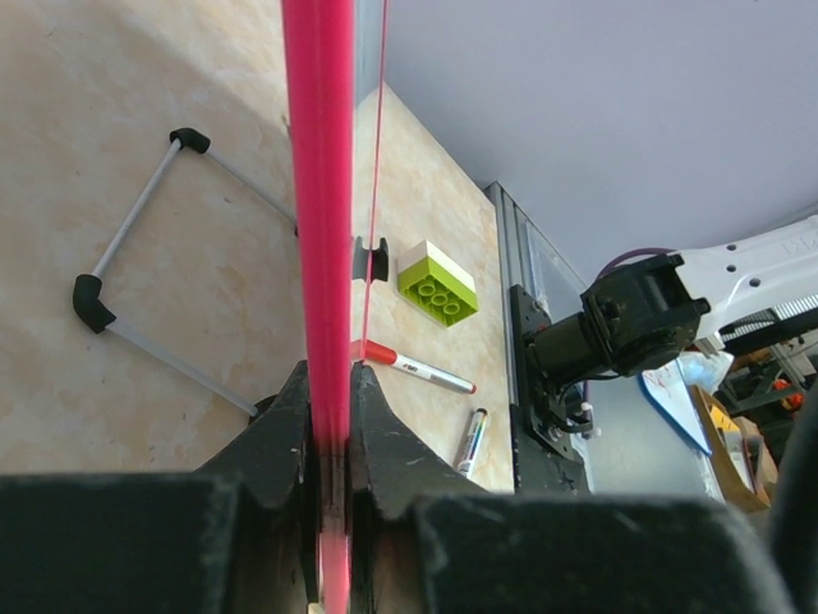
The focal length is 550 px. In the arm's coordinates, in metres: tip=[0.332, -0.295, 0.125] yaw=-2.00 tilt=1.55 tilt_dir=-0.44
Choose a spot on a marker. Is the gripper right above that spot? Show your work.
Marker: at (478, 422)
Where the gripper would land: (142, 493)
Offset right in the image ≈ 0.246 m
Offset up in the image ≈ 0.115 m
Image right, in the arm's axes = (cos(yaw), sin(yaw)) = (cos(-2.00), sin(-2.00)) = (-0.416, -0.909)
Image up, in the arm's axes = (-sin(yaw), cos(yaw)) = (0.909, -0.416)
Move = offset right × image right + offset up × image up = 0.246 × (-0.416, -0.909) + 0.115 × (0.909, -0.416) = (0.002, -0.271) m
New position = tip + move = (0.332, -0.295) + (0.002, -0.271) = (0.334, -0.566) m
Length of the move = √(0.002² + (-0.271)²) = 0.271 m
Lined up (within 0.02 m)? 0.271 ≥ 0.02, so no
